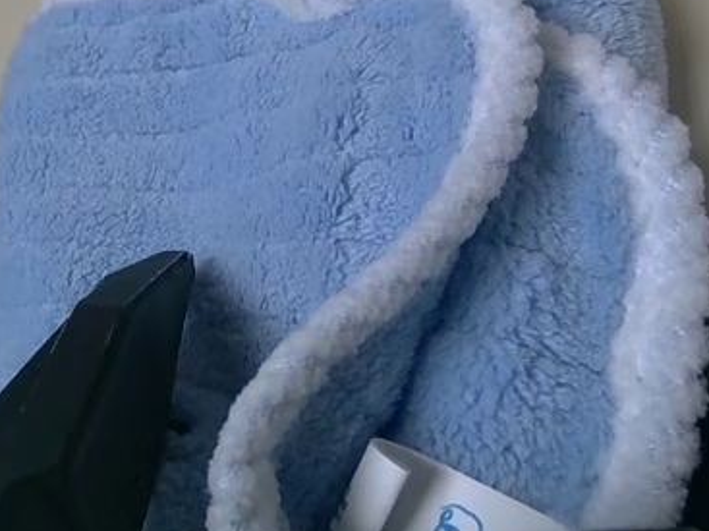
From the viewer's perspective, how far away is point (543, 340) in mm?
102

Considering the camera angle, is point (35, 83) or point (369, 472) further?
point (35, 83)

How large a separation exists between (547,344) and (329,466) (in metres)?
0.033

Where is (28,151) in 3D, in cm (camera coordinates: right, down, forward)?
(-6.5, -2.3, 14.9)

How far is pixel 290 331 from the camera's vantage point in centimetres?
11.3

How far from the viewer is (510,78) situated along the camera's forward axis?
10.8 centimetres

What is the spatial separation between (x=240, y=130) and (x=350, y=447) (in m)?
0.056

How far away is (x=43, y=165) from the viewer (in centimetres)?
14.6

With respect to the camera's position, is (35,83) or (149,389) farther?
(35,83)

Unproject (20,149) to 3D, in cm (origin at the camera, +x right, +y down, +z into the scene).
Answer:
(-6.7, -2.3, 15.0)

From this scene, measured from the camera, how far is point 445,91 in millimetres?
114

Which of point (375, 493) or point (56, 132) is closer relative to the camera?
point (375, 493)

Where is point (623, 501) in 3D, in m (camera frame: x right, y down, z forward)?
(0.030, 0.026, 0.089)

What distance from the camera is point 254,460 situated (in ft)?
0.310

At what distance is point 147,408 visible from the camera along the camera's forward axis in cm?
10.0

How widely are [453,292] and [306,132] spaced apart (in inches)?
1.40

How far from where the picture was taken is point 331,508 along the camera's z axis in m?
0.105

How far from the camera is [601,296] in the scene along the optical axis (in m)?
0.103

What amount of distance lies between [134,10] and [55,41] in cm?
2.1

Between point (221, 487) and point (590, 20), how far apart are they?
0.287 ft

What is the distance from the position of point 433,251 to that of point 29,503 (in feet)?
0.185
